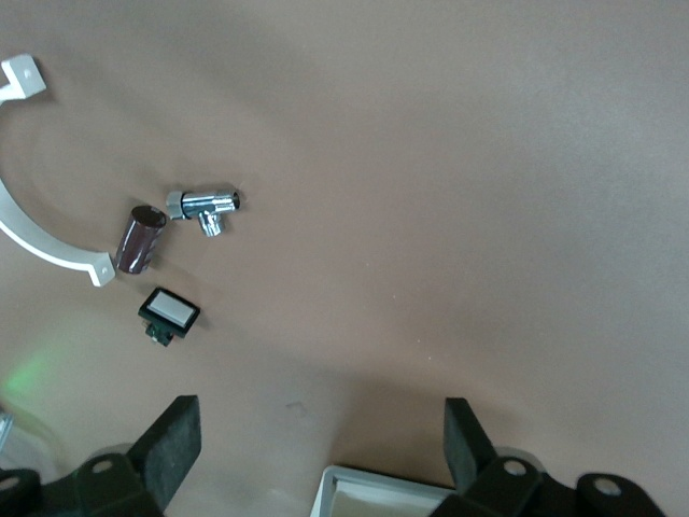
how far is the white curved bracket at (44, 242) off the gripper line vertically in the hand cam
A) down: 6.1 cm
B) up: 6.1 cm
B)

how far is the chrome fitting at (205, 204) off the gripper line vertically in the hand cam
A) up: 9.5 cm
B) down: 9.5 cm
A)

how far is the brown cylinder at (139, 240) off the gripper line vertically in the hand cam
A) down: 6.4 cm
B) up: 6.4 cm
B)

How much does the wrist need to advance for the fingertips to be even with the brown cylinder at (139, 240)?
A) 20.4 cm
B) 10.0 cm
A)

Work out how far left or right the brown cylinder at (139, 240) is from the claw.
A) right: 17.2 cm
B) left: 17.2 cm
B)

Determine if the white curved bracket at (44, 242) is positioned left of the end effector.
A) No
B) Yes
B)

